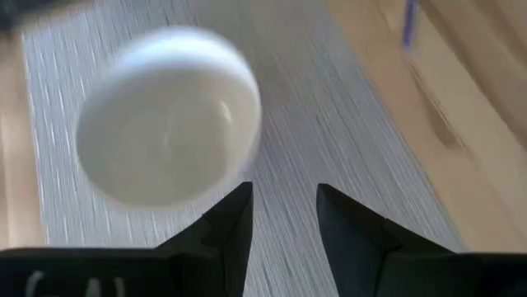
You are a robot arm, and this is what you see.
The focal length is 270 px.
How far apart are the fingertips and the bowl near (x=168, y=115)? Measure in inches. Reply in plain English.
8.6 in away.
